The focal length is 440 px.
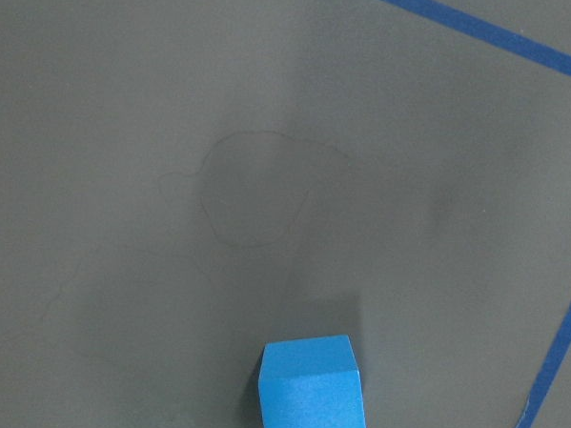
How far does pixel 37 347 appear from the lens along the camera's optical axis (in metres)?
0.261

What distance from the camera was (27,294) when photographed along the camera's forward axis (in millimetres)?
258

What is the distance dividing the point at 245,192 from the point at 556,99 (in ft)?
0.589

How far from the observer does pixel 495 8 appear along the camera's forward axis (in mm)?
238

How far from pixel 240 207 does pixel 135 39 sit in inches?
4.31

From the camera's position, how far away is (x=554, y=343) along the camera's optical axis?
253 millimetres

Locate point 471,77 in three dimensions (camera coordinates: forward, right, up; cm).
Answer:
(24.2, 10.2, 7.5)

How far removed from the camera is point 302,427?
20.6 centimetres

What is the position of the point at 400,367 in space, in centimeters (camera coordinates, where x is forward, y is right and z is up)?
(25.7, 6.8, -9.0)

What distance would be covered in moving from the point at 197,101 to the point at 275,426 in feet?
0.571

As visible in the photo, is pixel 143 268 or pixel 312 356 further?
pixel 143 268

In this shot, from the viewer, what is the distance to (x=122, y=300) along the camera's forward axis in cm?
25.7

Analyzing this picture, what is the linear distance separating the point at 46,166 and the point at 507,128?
261 millimetres

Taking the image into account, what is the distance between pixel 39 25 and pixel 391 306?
0.254 meters

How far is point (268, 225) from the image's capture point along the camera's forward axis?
0.252 meters

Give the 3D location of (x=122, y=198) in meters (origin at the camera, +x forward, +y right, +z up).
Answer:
(0.252, -0.093, 0.009)

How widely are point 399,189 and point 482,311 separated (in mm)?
86

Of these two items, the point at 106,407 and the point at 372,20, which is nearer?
the point at 372,20

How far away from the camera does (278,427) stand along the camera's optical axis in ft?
0.678

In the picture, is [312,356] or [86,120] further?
[86,120]

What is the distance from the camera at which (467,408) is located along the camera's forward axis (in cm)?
25.8
